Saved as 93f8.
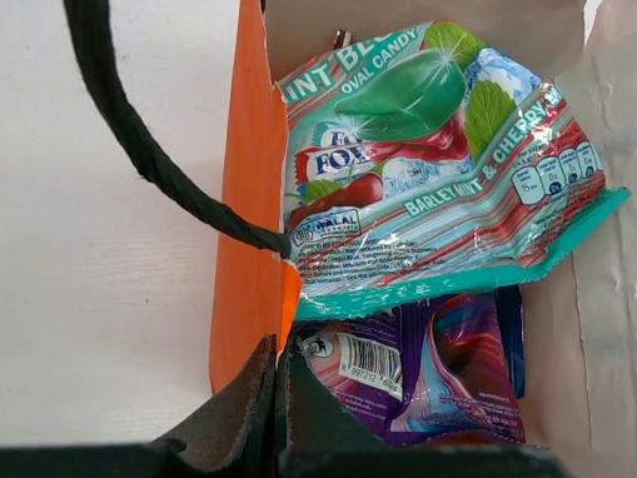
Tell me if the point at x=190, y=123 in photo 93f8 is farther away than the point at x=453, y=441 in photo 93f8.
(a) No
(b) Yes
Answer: b
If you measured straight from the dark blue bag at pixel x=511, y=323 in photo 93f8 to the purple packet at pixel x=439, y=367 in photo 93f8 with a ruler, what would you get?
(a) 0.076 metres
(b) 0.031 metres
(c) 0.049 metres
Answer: c
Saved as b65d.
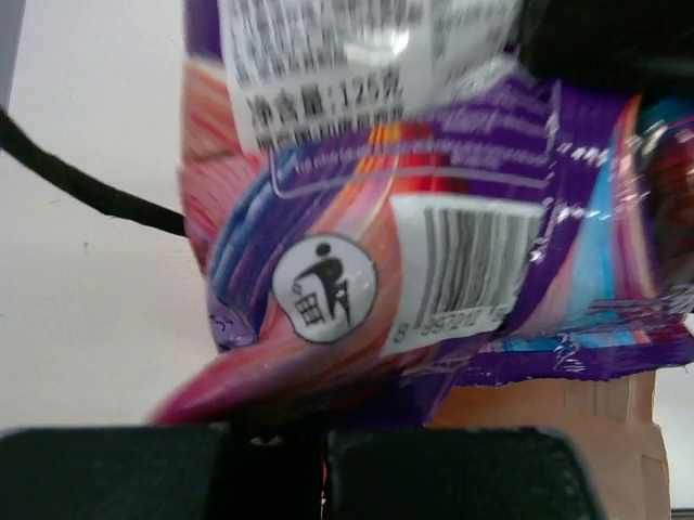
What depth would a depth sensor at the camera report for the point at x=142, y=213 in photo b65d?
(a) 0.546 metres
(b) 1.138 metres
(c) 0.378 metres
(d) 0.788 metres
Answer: c
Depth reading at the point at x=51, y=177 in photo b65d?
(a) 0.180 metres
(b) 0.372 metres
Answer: b
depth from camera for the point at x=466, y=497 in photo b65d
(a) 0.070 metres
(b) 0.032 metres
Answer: b
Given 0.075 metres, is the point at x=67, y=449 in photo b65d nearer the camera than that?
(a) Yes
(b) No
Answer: a
